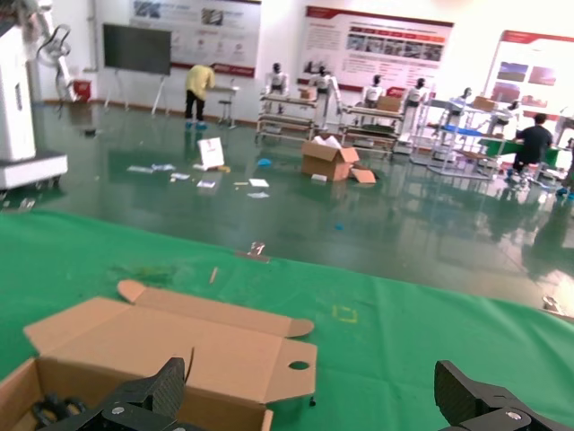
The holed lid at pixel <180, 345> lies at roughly 0.43 meters from the camera.
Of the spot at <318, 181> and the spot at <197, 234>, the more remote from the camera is the spot at <318, 181>.
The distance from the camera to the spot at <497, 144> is 5.47 meters.
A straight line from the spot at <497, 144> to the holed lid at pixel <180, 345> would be 6.23 meters long.
